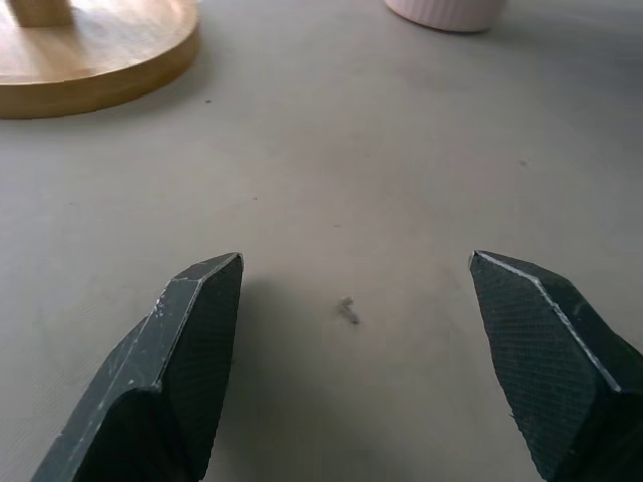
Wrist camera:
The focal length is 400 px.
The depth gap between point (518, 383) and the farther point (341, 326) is 2.4 cm.
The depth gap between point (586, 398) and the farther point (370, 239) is 6.3 cm.
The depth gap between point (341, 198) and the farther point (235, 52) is 5.8 cm.
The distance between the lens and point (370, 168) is 14.5 cm.
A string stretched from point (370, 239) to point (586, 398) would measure 7.3 cm.
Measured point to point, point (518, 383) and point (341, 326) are 4.3 cm apart.
